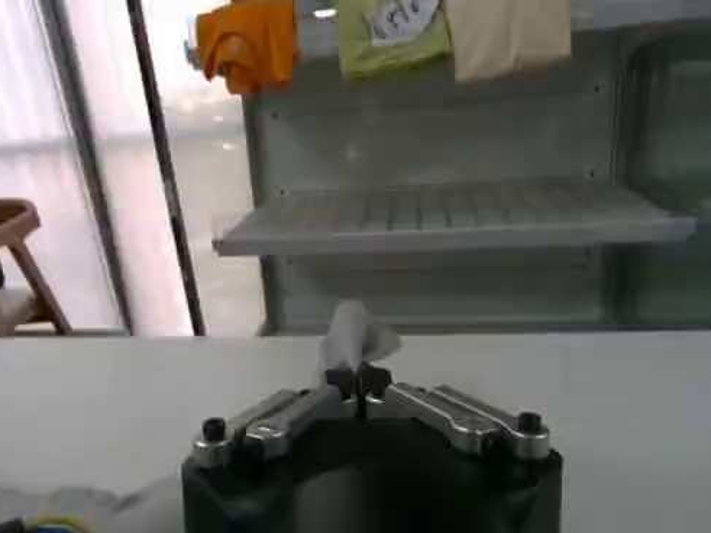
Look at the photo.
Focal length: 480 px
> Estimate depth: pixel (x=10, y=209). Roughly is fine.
1.59 m
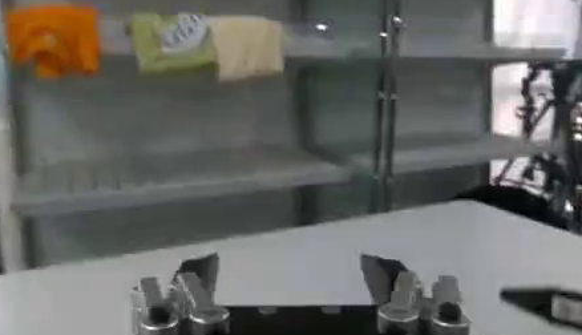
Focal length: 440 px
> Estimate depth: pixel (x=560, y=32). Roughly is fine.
2.60 m
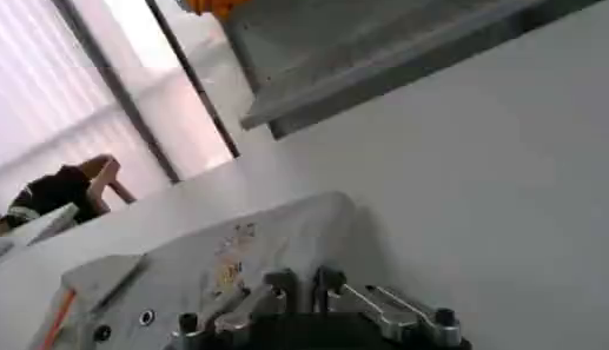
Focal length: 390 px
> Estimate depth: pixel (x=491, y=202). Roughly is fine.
0.28 m
